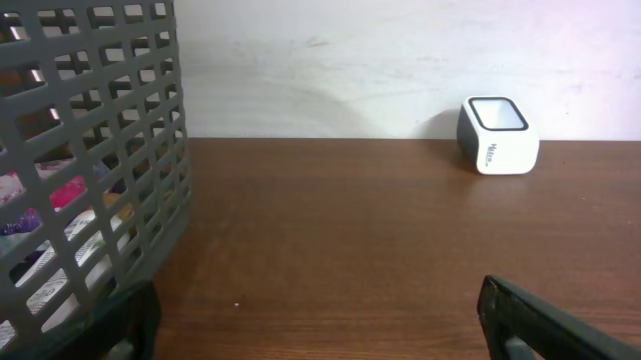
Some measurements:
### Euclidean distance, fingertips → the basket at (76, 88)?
The basket at (76, 88) is located 177 mm from the end effector's fingertips.

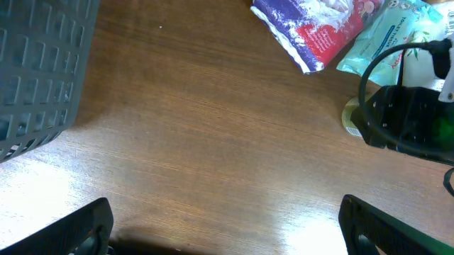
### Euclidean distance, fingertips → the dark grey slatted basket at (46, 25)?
The dark grey slatted basket at (46, 25) is located 264 mm from the end effector's fingertips.

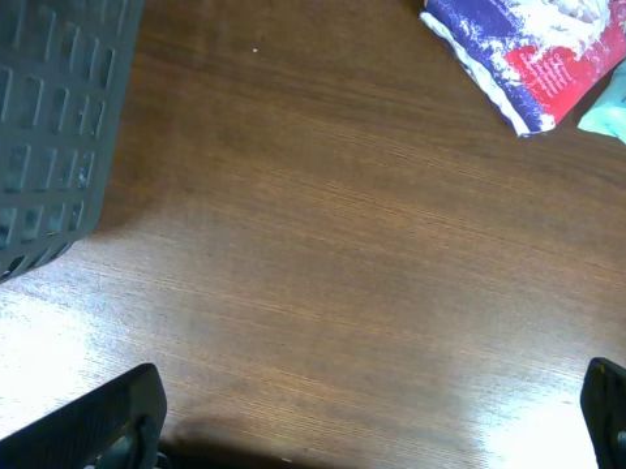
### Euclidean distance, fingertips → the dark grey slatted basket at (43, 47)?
The dark grey slatted basket at (43, 47) is located 262 mm from the end effector's fingertips.

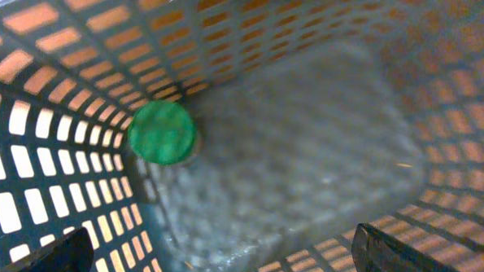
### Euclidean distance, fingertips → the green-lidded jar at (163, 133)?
The green-lidded jar at (163, 133) is located 189 mm from the end effector's fingertips.

